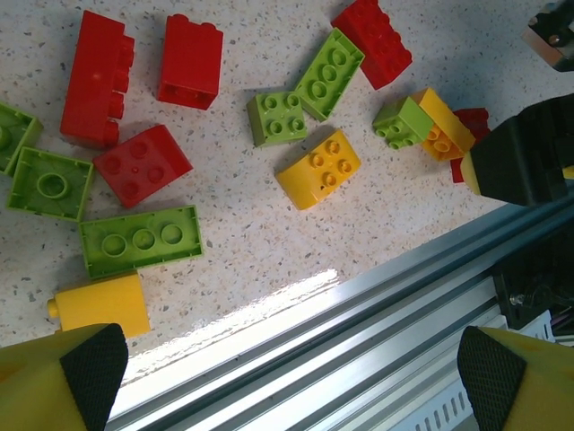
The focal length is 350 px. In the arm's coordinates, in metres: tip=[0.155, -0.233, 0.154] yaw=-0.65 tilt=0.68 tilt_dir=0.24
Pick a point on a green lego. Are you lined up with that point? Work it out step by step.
Green lego: pixel (326, 80)
Going straight down, the gripper lands at: (191, 275)
Gap right in the picture ≈ 0.089 m
Gap up in the picture ≈ 0.136 m
Picture right, in the arm's axes = (cos(yaw), sin(yaw)) = (cos(-0.65), sin(-0.65)) = (0.796, -0.605)
Picture up, in the arm's axes = (-sin(yaw), cos(yaw)) = (0.605, 0.796)
Move = gap right * picture right + gap up * picture up = 0.089 * (0.796, -0.605) + 0.136 * (0.605, 0.796) = (0.153, 0.054) m
Target = tip + move = (0.155, -0.233) + (0.153, 0.054) = (0.308, -0.179) m
Length of the move = sqrt(0.153^2 + 0.054^2) = 0.162 m
Lined up (within 0.02 m)? 0.162 >= 0.02, so no
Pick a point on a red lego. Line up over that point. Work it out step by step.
Red lego: pixel (104, 51)
Going straight down, the gripper lands at: (191, 275)
Gap right in the picture ≈ -0.051 m
Gap up in the picture ≈ 0.120 m
Picture right, in the arm's axes = (cos(yaw), sin(yaw)) = (cos(-0.65), sin(-0.65)) = (0.796, -0.605)
Picture up, in the arm's axes = (-sin(yaw), cos(yaw)) = (0.605, 0.796)
Move = gap right * picture right + gap up * picture up = -0.051 * (0.796, -0.605) + 0.120 * (0.605, 0.796) = (0.032, 0.126) m
Target = tip + move = (0.155, -0.233) + (0.032, 0.126) = (0.187, -0.107) m
Length of the move = sqrt(0.032^2 + 0.126^2) = 0.130 m
Already lined up (within 0.02 m)? 0.130 >= 0.02, so no
